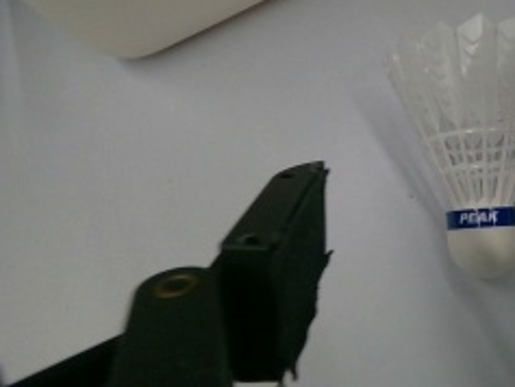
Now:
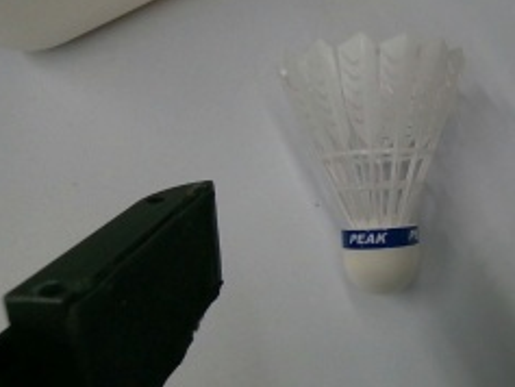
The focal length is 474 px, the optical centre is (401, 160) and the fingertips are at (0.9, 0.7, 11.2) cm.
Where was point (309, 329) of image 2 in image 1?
[411, 316]
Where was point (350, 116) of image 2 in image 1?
[466, 94]
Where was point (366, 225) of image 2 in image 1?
[474, 204]
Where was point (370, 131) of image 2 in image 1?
[484, 109]
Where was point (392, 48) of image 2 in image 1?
[508, 29]
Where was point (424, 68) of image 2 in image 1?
out of view
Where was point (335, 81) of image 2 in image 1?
[454, 60]
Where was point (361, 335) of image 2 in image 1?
[465, 322]
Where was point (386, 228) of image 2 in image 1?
[495, 207]
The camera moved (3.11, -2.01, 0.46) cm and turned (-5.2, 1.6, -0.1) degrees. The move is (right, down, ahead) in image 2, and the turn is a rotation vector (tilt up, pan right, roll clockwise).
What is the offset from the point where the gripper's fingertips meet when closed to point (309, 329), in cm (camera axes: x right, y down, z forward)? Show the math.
Same point in image 1: (411, 316)
Lens distortion: small
Corrected for the turn = (411, 316) rotated by (5.2, -1.6, 0.1) degrees = (397, 270)
Parallax in x = 397 − 309 = 88 px
Pixels from centre = 397 − 401 = -4 px
Depth = (focal length × move right − pixels from centre × move ahead) / parallax = (474 × 3.11 − (-4) × 0.46) / 88 = (1474.14 − (-1.84)) / 88 = 1475.98 / 88 = 16.8 cm
Right of the camera = (x − centre x) × depth / focal length = (309 − 401) × 16.8 / 474 = -3.3 cm
Down from the camera = (y − centre y) × depth / focal length = (329 − 160) × 16.8 / 474 = 6.0 cm
From the fingertips = (right, down, depth) − fingertips = (-3.3, 6.0, 16.8) − (0.9, 0.7, 11.2) = (-4.2, 5.3, 5.6) cm
Would closing now pinch that exact spot? no
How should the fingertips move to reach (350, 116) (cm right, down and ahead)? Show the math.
Same point in image 1: (466, 94)
Lens distortion: small
Corrected for the turn = (466, 94) rotated by (5.2, -1.6, 0.1) degrees = (454, 50)
Parallax in x = 454 − 350 = 104 px
Pixels from centre = 454 − 401 = 53 px
Depth = (focal length × move right − pixels from centre × move ahead) / parallax = (474 × 3.11 − 53 × 0.46) / 104 = (1474.14 − 24.38) / 104 = 1449.76 / 104 = 13.9 cm
Right of the camera = (x − centre x) × depth / focal length = (350 − 401) × 13.9 / 474 = -1.5 cm
Down from the camera = (y − centre y) × depth / focal length = (116 − 160) × 13.9 / 474 = -1.3 cm
From the fingertips = (right, down, depth) − fingertips = (-1.5, -1.3, 13.9) − (0.9, 0.7, 11.2) = (-2.4, -2.0, 2.7) cm
Would closing now pinch that exact spot? no
